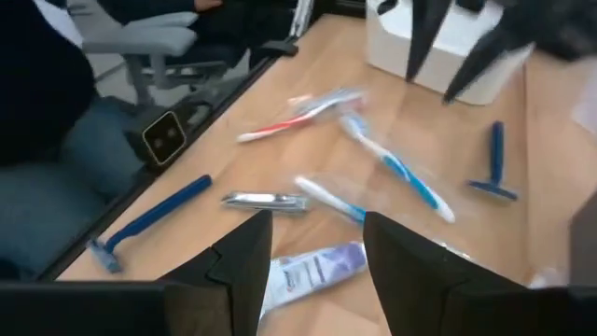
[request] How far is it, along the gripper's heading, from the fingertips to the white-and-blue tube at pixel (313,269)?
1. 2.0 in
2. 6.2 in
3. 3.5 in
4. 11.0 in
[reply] 3
